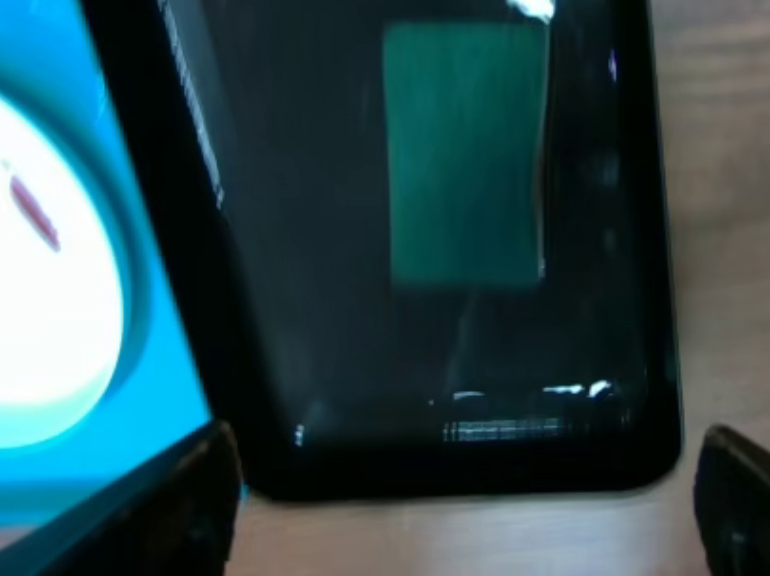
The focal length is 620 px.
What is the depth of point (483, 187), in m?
0.220
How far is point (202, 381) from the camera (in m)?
0.250
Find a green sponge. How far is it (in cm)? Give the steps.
Position in the image: (466, 71)
Endpoints: (466, 23), (466, 284)
Apparent span = 284 − 23 = 261 px
Physical span ≈ 9.3 cm
Depth = focal length × physical span ÷ apparent span = 620 × 9.3 ÷ 261 = 22.1 cm
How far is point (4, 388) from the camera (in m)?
0.311
